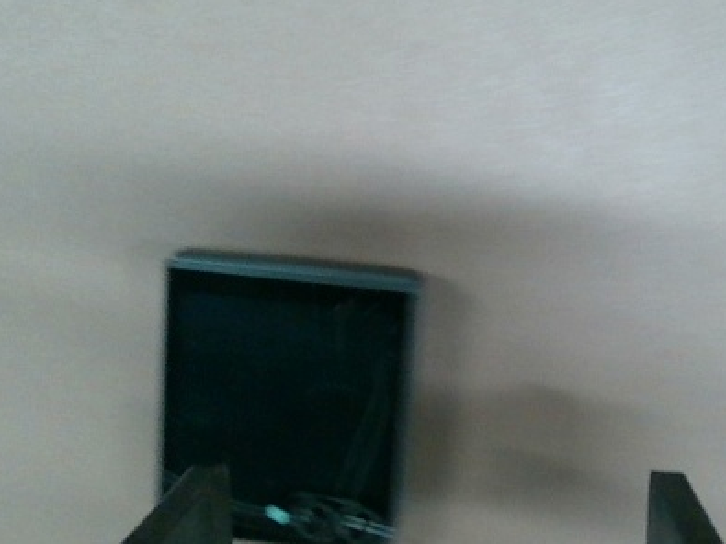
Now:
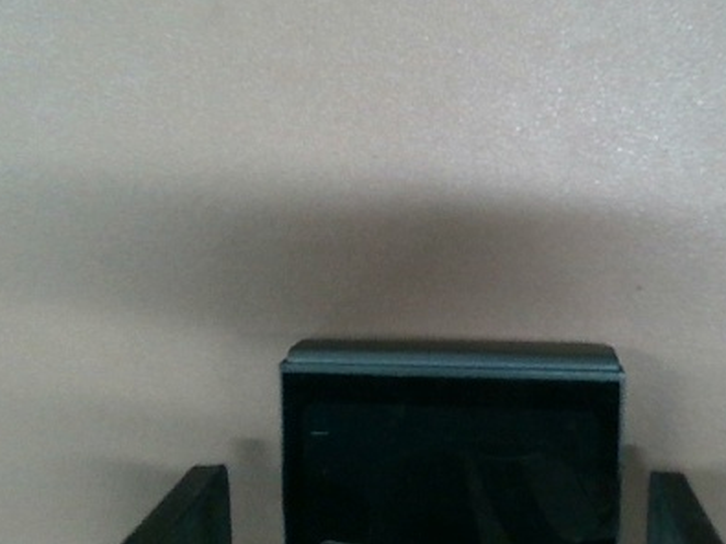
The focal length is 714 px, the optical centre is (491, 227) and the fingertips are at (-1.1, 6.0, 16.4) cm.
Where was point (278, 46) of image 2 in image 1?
[188, 24]
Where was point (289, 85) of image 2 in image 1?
[194, 54]
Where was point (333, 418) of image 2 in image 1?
[204, 307]
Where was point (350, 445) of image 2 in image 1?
[215, 329]
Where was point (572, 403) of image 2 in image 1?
[372, 302]
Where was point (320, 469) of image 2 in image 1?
[191, 341]
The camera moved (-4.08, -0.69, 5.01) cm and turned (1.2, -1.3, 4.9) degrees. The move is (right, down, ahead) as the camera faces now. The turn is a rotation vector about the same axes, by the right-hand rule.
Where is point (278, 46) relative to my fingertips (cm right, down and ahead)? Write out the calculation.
Same point in image 1: (188, 24)
Lens distortion: small
With the camera's turn undone = (188, 24) rotated by (-1.2, 1.3, -4.9) degrees = (193, 67)
Shift in x = 193 − 278 = -85 px
Pixels from centre = 193 − 491 = -298 px
Depth = (focal length × move right − pixels from centre × move ahead) ÷ shift = (714 × (-4.08) − (-298) × 5.01) ÷ (-85) = (-2913.12 − (-1492.98)) ÷ (-85) = -1420.14 ÷ (-85) = 16.7 cm
Right of the camera = (x − centre x) × depth ÷ focal length = (278 − 491) × 16.7 ÷ 714 = -5.0 cm
Down from the camera = (y − centre y) × depth ÷ focal length = (46 − 227) × 16.7 ÷ 714 = -4.2 cm
Offset = (right, down, depth) − fingertips = (-5.0, -4.2, 16.7) − (-1.1, 6.0, 16.4) = (-3.9, -10.2, 0.3) cm
Is that point where the fingertips would close? no
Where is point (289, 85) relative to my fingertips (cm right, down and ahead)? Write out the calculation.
Same point in image 1: (194, 54)
Lens distortion: small
With the camera's turn undone = (194, 54) rotated by (-1.2, 1.3, -4.9) degrees = (201, 96)
Shift in x = 201 − 289 = -88 px
Pixels from centre = 201 − 491 = -290 px
Depth = (focal length × move right − pixels from centre × move ahead) ÷ shift = (714 × (-4.08) − (-290) × 5.01) ÷ (-88) = (-2913.12 − (-1452.9)) ÷ (-88) = -1460.22 ÷ (-88) = 16.6 cm
Right of the camera = (x − centre x) × depth ÷ focal length = (289 − 491) × 16.6 ÷ 714 = -4.7 cm
Down from the camera = (y − centre y) × depth ÷ focal length = (85 − 227) × 16.6 ÷ 714 = -3.3 cm
Offset = (right, down, depth) − fingertips = (-4.7, -3.3, 16.6) − (-1.1, 6.0, 16.4) = (-3.6, -9.3, 0.2) cm
Is that point where the fingertips would close? no
